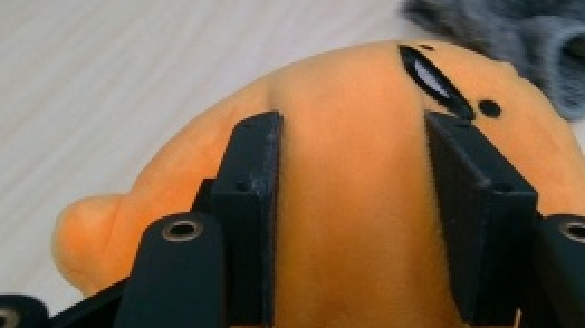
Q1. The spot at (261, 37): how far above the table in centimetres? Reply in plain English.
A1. Its height is 0.0 cm.

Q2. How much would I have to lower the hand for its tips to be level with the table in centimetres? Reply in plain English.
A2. I'd estimate 10.1 cm.

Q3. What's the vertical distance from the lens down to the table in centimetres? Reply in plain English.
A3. The camera is at 19.4 cm.

